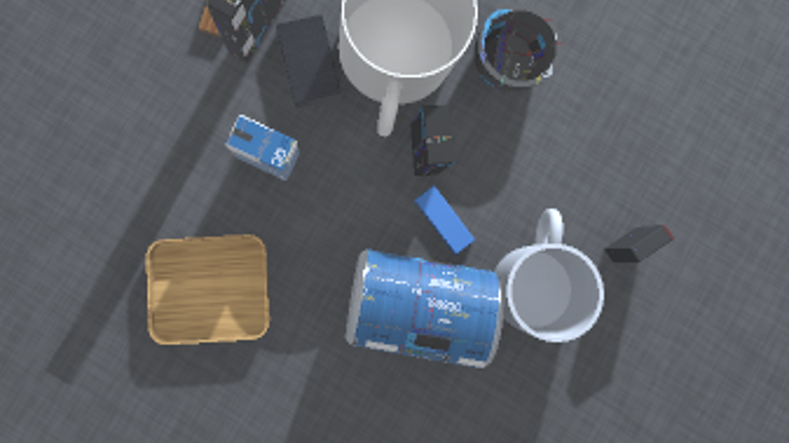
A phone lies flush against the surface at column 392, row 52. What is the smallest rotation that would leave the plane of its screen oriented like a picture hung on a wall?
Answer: 90 deg
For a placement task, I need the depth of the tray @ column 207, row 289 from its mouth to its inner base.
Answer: 1.7 centimeters
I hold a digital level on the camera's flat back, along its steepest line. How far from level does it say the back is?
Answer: 6 deg
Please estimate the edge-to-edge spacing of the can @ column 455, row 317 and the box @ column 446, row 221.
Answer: 1.6 centimeters
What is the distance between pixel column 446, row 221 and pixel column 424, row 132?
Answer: 10.2 centimeters
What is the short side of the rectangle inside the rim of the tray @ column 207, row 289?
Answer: 7.9 centimeters
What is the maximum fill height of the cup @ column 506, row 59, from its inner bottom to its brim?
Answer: 4.8 centimeters
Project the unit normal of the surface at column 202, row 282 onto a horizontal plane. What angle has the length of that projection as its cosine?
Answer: 90 deg
